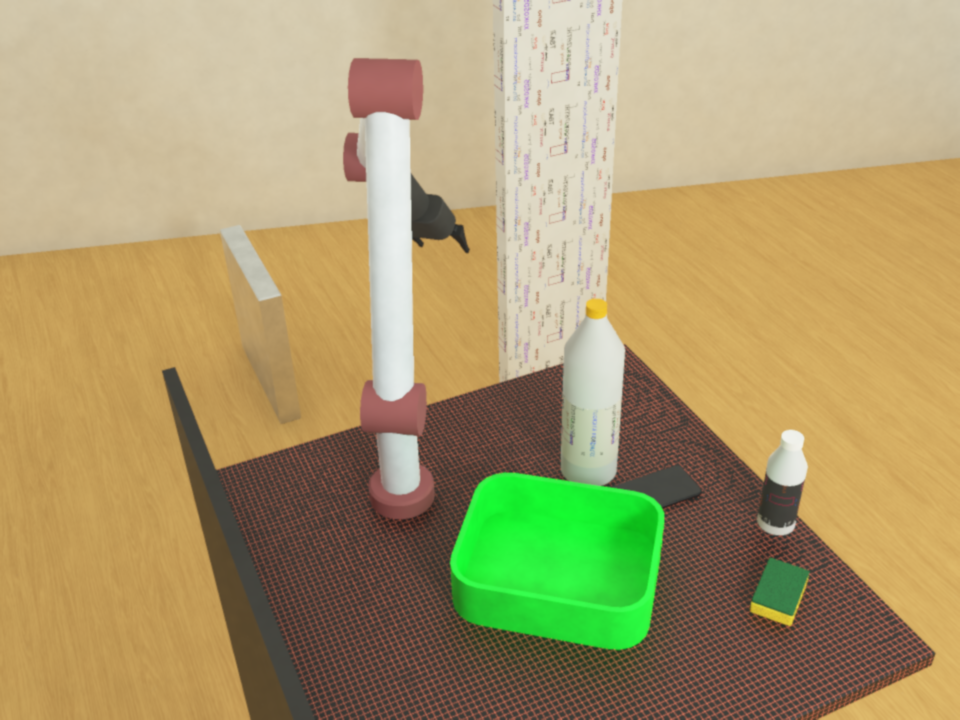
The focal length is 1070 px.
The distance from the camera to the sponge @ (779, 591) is 4.7 feet.
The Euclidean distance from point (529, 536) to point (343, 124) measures 8.5 feet.
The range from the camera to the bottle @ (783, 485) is 4.9 feet.
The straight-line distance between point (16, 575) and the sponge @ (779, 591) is 6.5 feet.
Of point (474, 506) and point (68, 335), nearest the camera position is point (474, 506).
